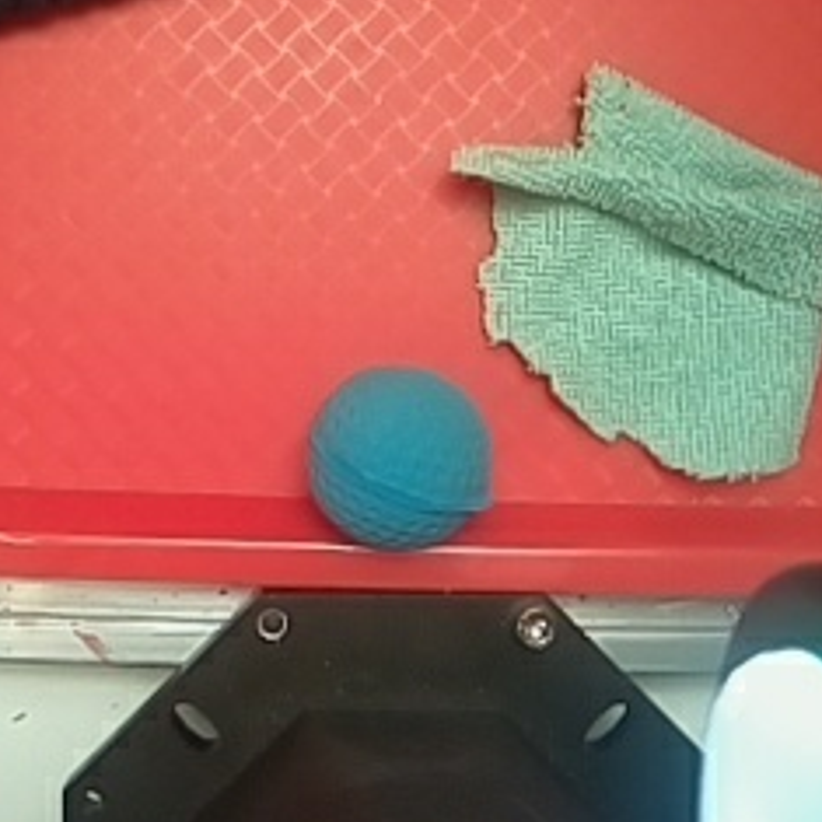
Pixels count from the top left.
* **depth to the ball:** 10 in
